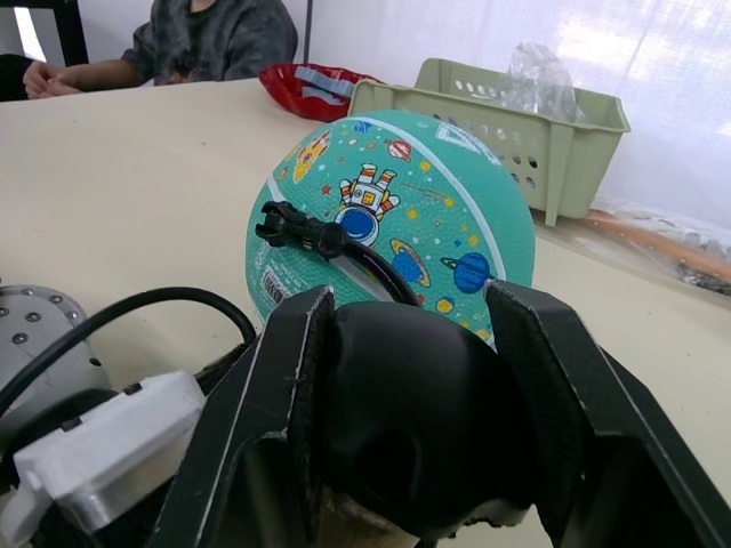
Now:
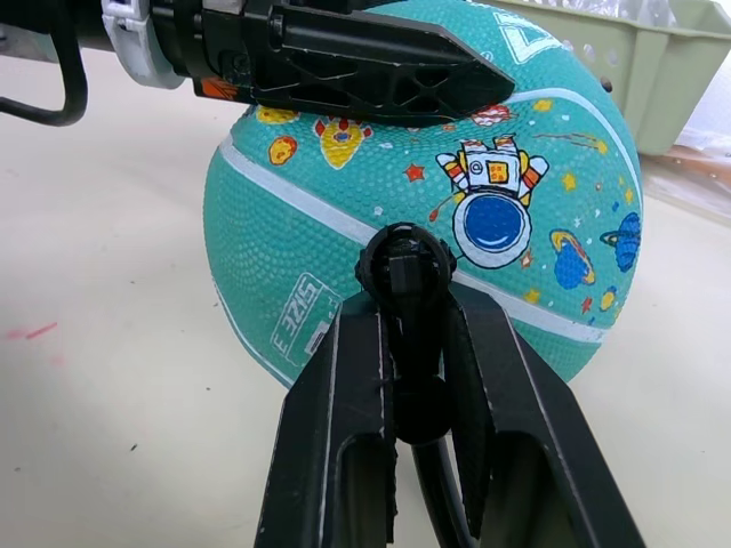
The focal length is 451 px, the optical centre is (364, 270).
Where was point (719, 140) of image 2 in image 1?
[627, 206]
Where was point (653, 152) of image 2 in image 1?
[574, 215]
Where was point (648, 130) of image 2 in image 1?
[568, 198]
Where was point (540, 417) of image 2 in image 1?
on the gripper
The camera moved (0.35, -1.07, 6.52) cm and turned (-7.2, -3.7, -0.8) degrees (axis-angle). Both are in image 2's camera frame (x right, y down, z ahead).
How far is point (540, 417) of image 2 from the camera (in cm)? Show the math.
Match in image 1: it moves with the camera, so can't triangulate
Depth ≈ 6.1 cm
